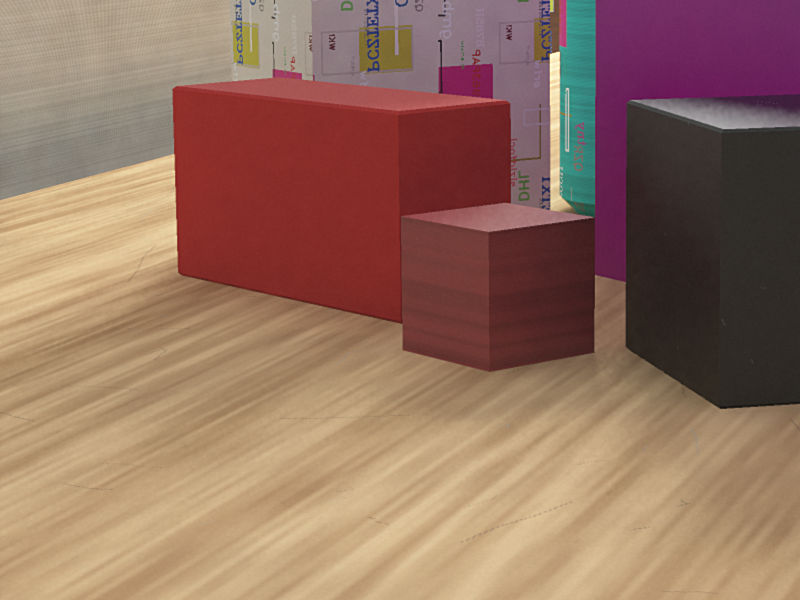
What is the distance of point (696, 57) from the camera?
693 mm

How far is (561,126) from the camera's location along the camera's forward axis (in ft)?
2.862

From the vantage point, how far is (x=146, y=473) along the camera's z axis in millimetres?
511

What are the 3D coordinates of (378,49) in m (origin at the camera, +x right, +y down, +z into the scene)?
(-0.007, -0.084, 0.789)

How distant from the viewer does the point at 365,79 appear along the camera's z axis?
2.586 ft

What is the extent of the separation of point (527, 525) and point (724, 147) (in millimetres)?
127

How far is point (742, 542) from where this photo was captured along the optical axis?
0.454 metres

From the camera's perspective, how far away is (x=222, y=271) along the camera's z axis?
0.737 metres

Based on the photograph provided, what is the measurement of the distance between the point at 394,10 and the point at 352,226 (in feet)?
0.432

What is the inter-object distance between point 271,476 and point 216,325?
0.562 feet

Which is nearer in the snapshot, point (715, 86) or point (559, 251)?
point (559, 251)

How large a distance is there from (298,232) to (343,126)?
40 mm

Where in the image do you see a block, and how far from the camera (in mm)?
(325, 183), 690 mm

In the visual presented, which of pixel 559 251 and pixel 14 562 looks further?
pixel 559 251

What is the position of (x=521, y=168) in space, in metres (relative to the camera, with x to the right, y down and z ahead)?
(0.043, -0.046, 0.824)

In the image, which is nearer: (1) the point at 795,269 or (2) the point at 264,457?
(2) the point at 264,457

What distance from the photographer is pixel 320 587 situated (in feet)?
1.408

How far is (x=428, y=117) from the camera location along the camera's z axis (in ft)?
2.190
